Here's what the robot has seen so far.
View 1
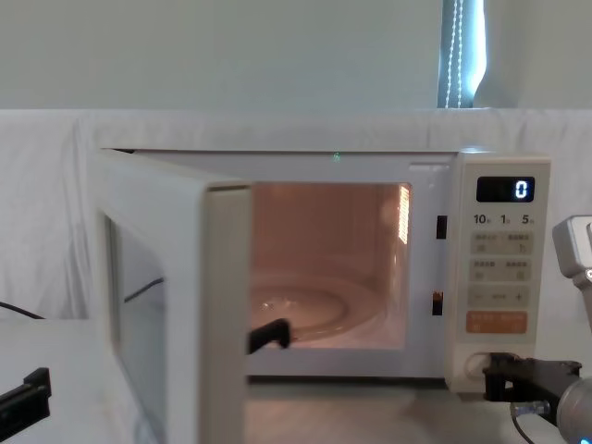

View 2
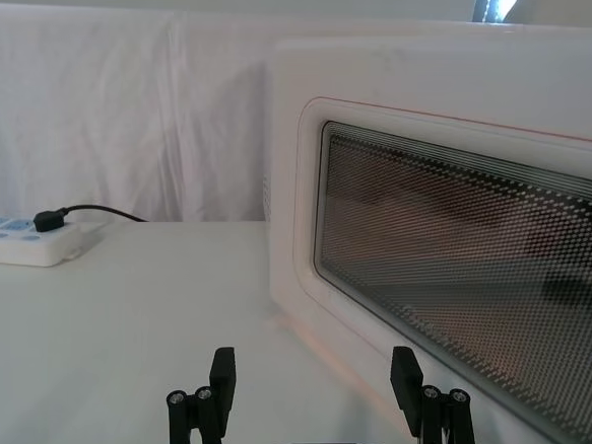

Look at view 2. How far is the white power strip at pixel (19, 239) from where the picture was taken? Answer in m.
About 0.467m
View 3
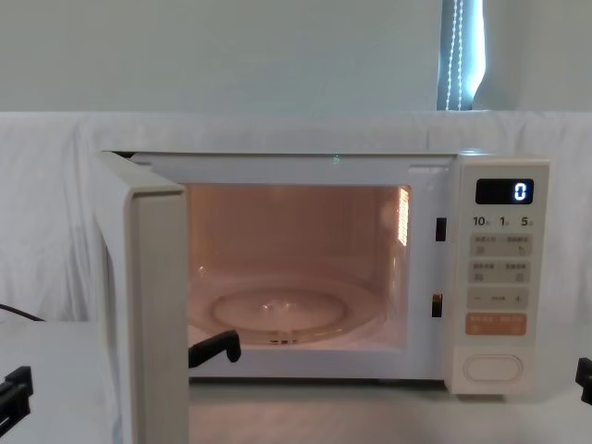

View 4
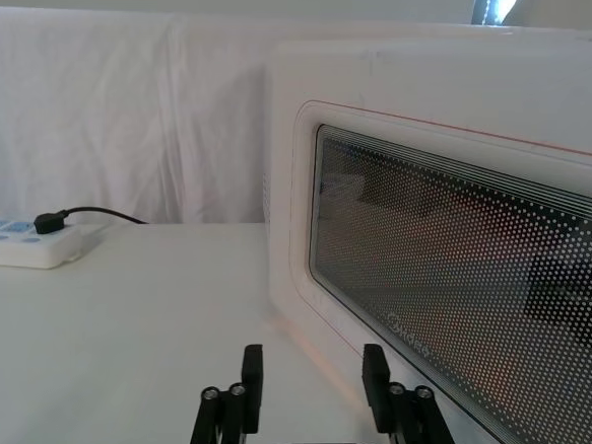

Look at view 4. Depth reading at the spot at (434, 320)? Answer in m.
About 0.215m
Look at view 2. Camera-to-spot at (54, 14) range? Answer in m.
About 0.558m
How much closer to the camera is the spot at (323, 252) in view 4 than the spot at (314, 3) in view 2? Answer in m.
0.488m
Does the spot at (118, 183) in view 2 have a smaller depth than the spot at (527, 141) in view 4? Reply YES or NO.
NO
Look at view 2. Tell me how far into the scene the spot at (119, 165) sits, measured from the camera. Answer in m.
About 0.631m
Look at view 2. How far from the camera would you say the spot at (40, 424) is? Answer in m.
About 0.266m
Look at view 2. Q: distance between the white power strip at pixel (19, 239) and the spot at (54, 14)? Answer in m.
About 0.328m
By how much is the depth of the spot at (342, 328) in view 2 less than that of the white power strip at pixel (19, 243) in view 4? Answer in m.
0.174m
